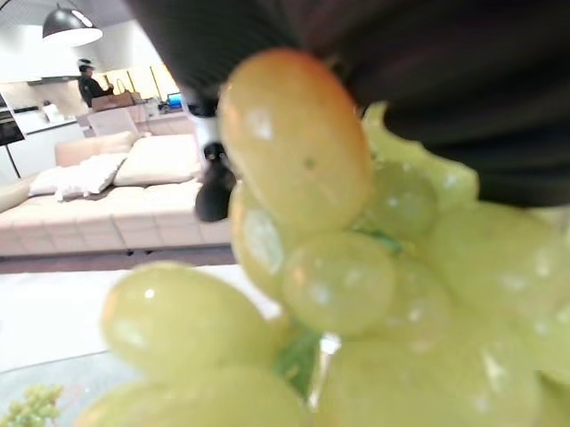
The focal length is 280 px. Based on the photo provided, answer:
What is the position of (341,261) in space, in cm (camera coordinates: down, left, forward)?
(0.7, -1.1, 6.0)

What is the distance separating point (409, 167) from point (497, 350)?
50 millimetres

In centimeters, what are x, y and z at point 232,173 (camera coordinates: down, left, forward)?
(-2.4, 2.6, 12.3)

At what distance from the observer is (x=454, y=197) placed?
0.068 meters

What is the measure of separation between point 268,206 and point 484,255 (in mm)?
50

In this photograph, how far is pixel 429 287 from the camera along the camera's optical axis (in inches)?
2.61

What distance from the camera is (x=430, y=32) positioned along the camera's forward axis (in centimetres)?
4.3

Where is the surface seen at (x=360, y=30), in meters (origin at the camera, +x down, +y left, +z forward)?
(-0.034, -0.012, 0.048)

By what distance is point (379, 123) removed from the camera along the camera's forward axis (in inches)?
2.80

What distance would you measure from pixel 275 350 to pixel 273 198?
3.7 centimetres

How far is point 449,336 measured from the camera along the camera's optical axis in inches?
2.55

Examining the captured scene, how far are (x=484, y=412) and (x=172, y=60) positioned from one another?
99 millimetres

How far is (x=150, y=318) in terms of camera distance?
0.067 metres

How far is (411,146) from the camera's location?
67mm

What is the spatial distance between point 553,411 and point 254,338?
70 millimetres

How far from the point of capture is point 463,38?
40 millimetres

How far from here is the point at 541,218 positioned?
0.062 m

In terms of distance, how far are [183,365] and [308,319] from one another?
31 mm
